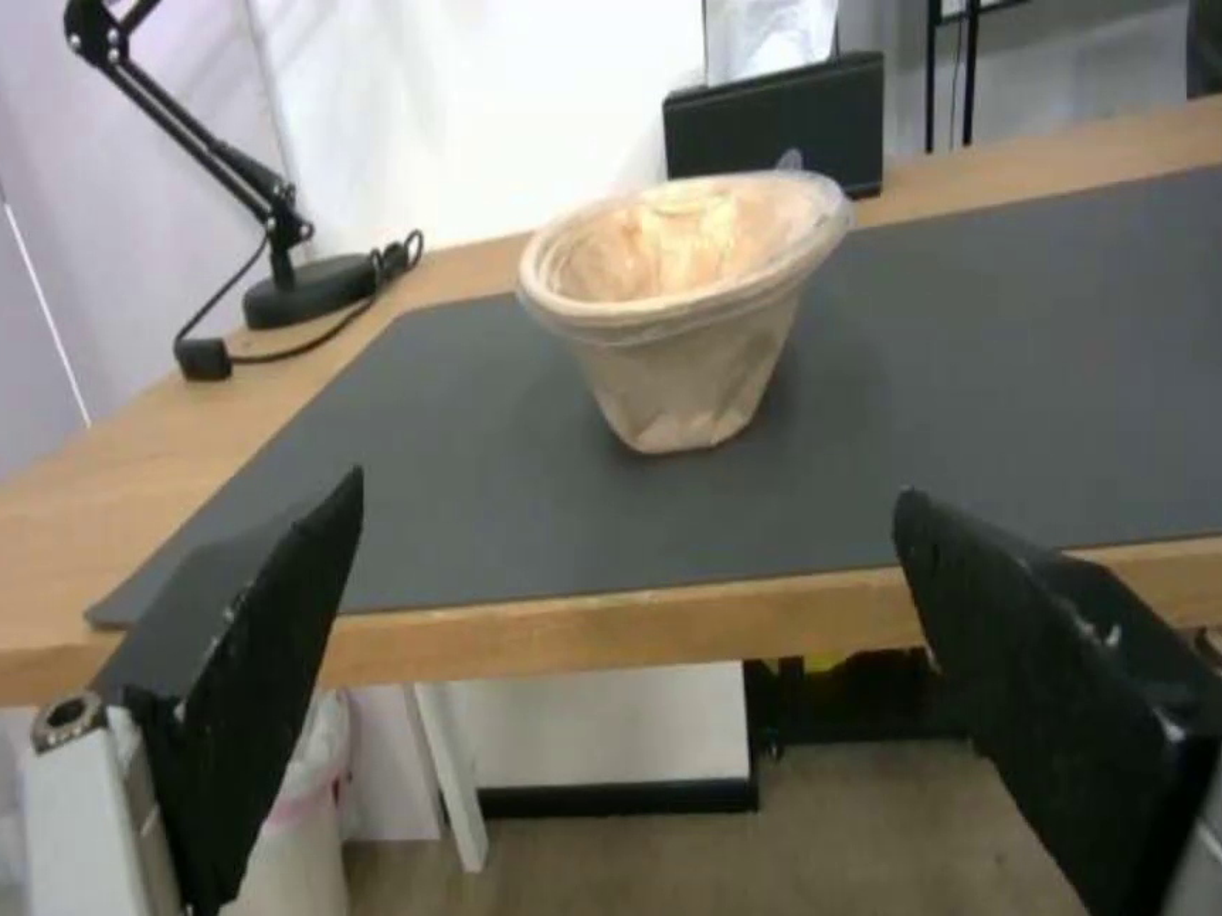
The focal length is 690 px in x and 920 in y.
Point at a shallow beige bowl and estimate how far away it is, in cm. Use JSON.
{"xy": [682, 305], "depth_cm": 24.1}
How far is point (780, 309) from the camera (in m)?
0.271
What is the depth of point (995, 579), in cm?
9.6
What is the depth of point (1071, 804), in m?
0.084
